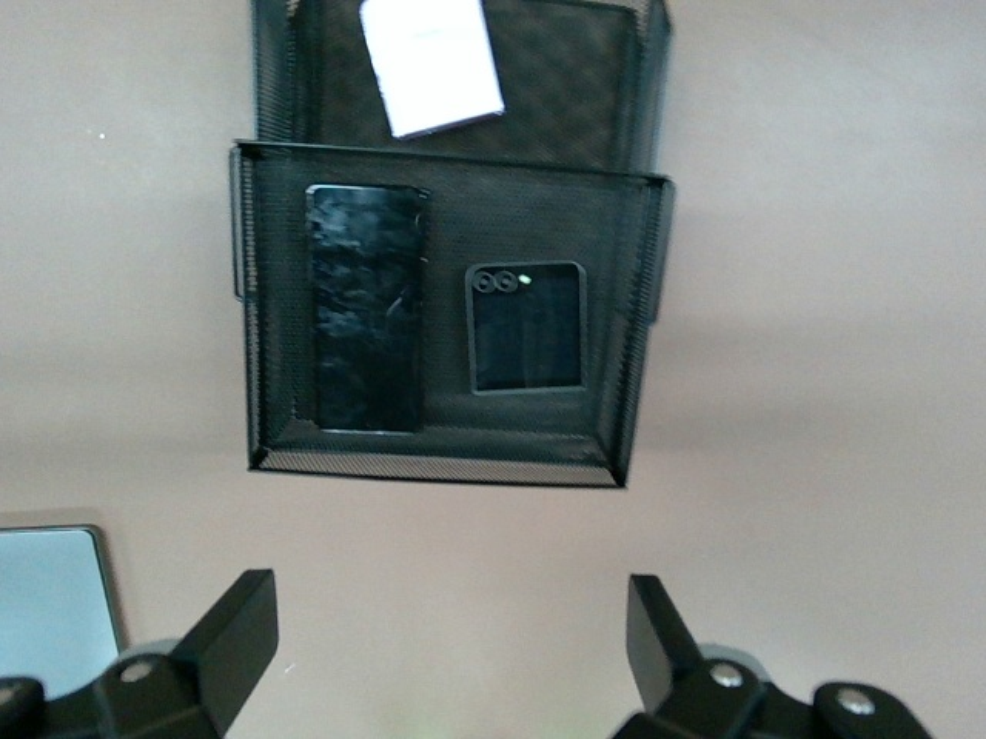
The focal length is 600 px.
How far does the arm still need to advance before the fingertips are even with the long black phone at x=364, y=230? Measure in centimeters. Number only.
21.1

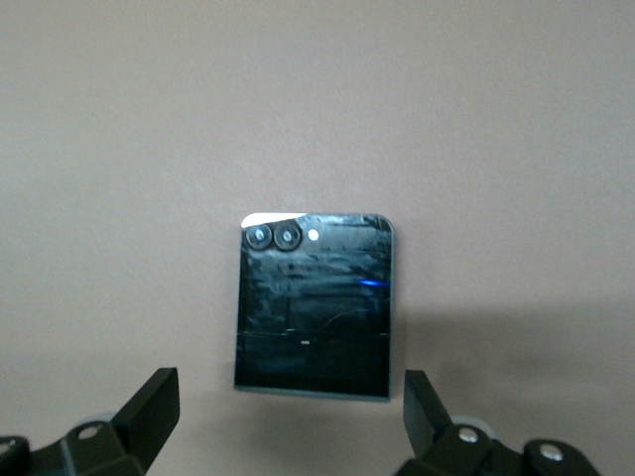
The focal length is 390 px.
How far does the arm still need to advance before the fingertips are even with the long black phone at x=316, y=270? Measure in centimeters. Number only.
2.2

